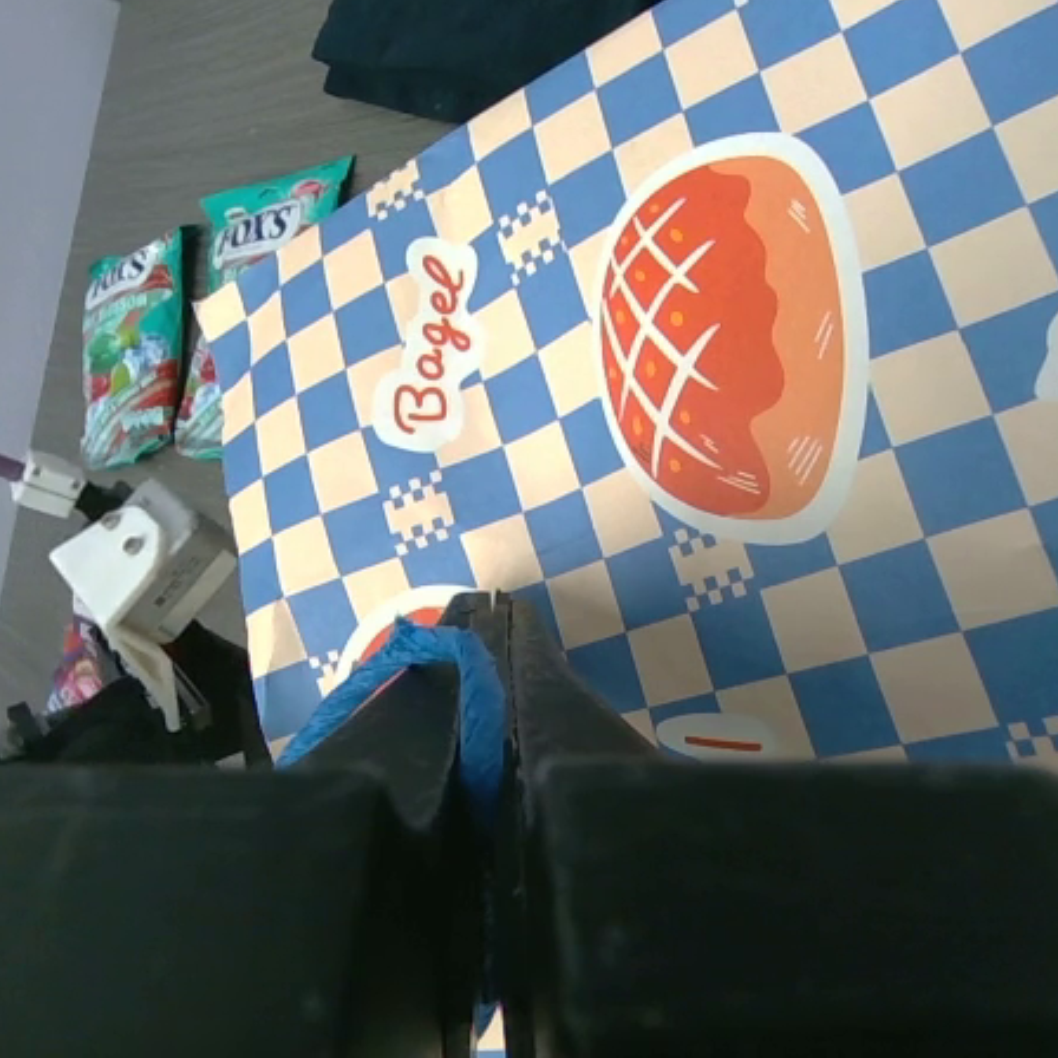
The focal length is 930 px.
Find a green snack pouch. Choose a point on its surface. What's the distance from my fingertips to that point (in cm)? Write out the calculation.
Where the fingertips would meet: at (490, 613), depth ≈ 14.9 cm
Green snack pouch: at (131, 315), depth ≈ 62.7 cm
Ahead = object depth − fingertip depth = 62.7 − 14.9 = 47.8 cm
Right of the fingertips ≈ -25.1 cm
Down from the fingertips ≈ -14.4 cm
Total distance = √(ahead² + right² + down²) = √(47.8² + (-25.1)² + (-14.4)²) = 55.9 cm
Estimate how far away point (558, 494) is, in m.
0.149
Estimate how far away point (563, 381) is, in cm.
15.3
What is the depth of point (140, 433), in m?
0.617
